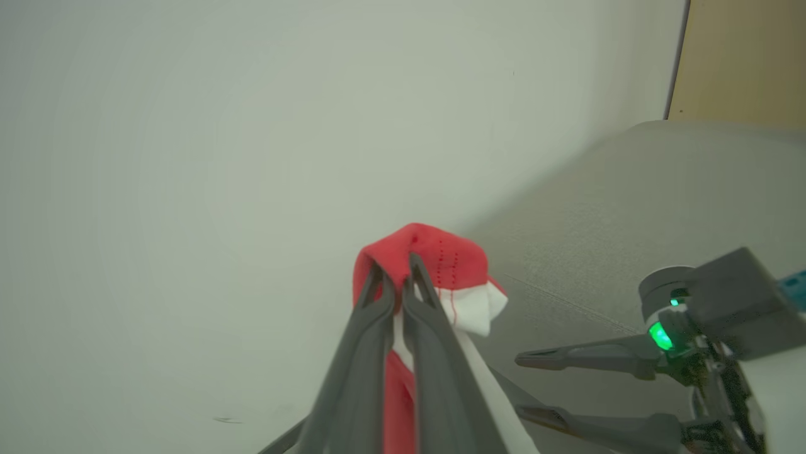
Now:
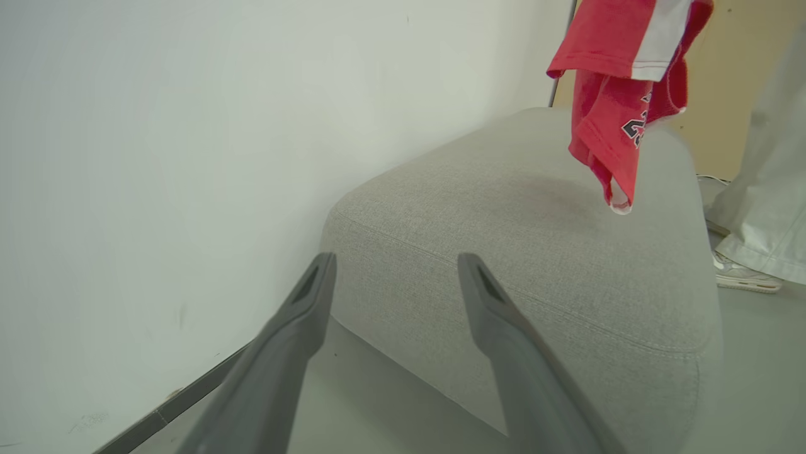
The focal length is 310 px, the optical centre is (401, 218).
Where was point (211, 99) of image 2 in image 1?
[368, 176]
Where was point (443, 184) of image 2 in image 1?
[556, 227]
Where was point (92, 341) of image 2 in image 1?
[293, 354]
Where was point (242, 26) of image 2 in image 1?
[387, 120]
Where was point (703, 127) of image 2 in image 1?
out of view
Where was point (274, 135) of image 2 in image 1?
[408, 194]
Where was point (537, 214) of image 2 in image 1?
[654, 258]
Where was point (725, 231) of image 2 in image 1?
out of view
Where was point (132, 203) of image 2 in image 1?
[321, 256]
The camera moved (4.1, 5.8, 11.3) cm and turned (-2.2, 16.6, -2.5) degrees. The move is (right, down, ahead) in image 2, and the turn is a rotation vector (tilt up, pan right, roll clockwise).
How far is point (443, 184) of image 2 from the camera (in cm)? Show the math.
In image 1: (556, 227)
Lens distortion: small
With the camera's turn undone = (556, 227) rotated by (2.2, -16.6, 2.5) degrees = (455, 219)
Parallax in y = 219 − 184 = 35 px
Pixels from centre = 219 − 218 = 1 px
Depth = (focal length × move down − pixels from centre × move ahead) ÷ parallax = (310 × 5.8 − 1 × 11.3) ÷ 35 = (1798 − 11.3) ÷ 35 = 1786.7 ÷ 35 = 51.0 cm
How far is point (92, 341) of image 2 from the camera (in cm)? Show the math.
In image 1: (293, 354)
Lens distortion: too large to triangulate
Depth ≈ 39.2 cm
